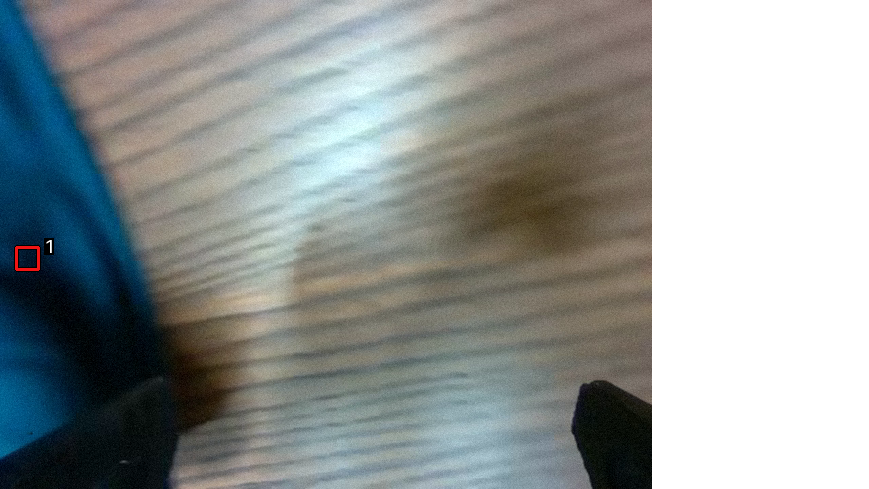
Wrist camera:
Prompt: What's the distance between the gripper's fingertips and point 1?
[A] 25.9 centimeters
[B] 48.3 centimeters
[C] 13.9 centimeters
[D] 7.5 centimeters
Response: C

